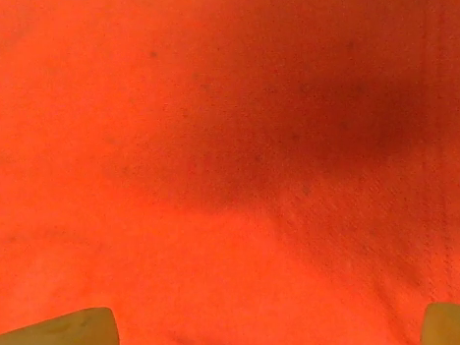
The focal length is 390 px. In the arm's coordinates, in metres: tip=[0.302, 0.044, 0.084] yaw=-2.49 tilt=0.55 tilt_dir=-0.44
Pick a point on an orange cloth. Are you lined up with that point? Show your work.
Orange cloth: pixel (219, 143)
Going straight down, the gripper lands at: (314, 269)
Offset right in the picture ≈ -0.042 m
Offset up in the picture ≈ 0.056 m
Picture right, in the arm's axes = (cos(yaw), sin(yaw)) = (cos(-2.49), sin(-2.49)) = (-0.795, -0.606)
Picture up, in the arm's axes = (-sin(yaw), cos(yaw)) = (0.606, -0.795)
Move = offset right * picture right + offset up * picture up = -0.042 * (-0.795, -0.606) + 0.056 * (0.606, -0.795) = (0.067, -0.019) m
Target = tip + move = (0.302, 0.044) + (0.067, -0.019) = (0.369, 0.025) m
Distance to move = sqrt(0.067^2 + (-0.019)^2) = 0.070 m
Lined up (within 0.02 m)? 0.070 >= 0.02, so no
